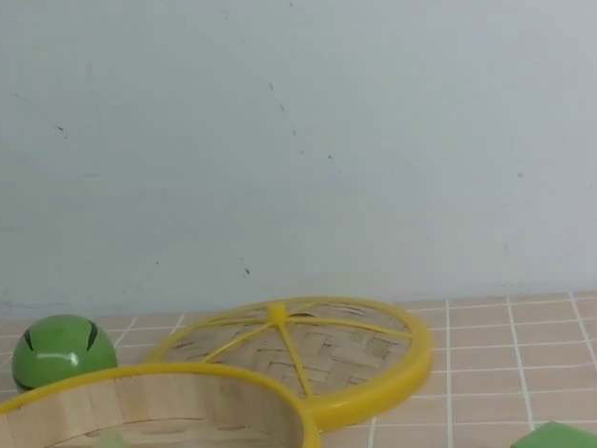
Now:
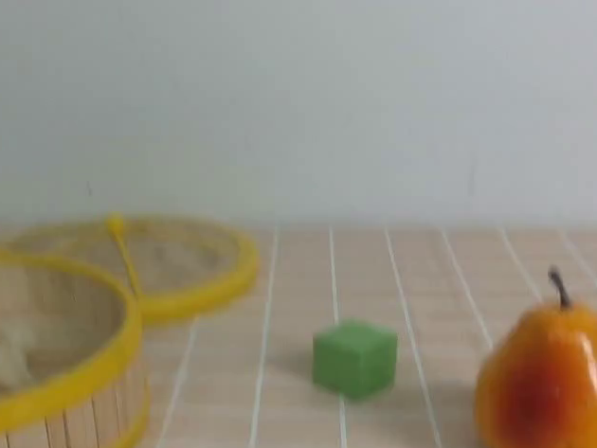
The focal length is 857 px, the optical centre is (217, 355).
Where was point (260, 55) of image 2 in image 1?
[419, 128]
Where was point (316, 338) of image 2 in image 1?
[514, 446]
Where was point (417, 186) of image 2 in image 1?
out of view
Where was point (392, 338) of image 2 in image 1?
out of view
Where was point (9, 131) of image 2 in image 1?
[167, 227]
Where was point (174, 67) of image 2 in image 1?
[329, 150]
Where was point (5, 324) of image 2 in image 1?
[178, 441]
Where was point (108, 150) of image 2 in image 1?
[266, 236]
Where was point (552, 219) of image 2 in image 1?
out of view
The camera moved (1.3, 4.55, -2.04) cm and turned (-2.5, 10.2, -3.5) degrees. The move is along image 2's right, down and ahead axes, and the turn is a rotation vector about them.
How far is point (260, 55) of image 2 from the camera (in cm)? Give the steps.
Same point in image 1: (419, 128)
Lens distortion: small
Without the rotation = (419, 128) rotated by (2.5, -10.2, 3.5) degrees = (279, 102)
Shift in y = 102 - 55 = 47 px
Pixels from centre = 102 - 355 = -253 px
Depth = (focal length · move down - pixels from centre · move ahead) / shift = (857 · 4.55 - (-253) · (-2.04)) / 47 = (3899.35 - 516.12) / 47 = 3383.23 / 47 = 72.0 cm
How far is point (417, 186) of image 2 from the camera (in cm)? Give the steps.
Same point in image 1: out of view, so can't triangulate
Estimated depth ≈ 76.2 cm
